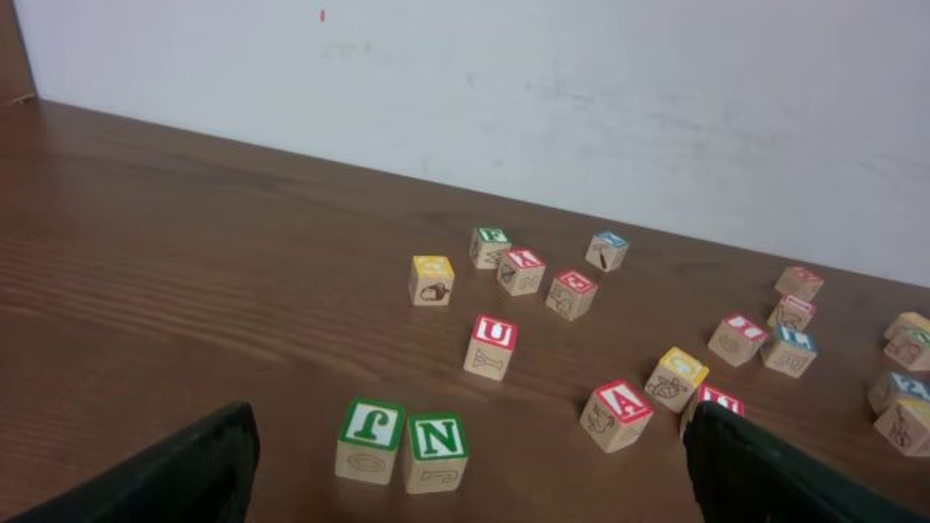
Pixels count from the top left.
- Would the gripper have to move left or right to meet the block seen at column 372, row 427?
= left
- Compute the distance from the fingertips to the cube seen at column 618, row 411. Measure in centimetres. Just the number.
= 22.3
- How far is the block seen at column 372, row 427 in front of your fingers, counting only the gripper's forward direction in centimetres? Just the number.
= 11.3
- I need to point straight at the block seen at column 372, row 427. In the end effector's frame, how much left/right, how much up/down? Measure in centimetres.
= left 5.0 and down 11.4
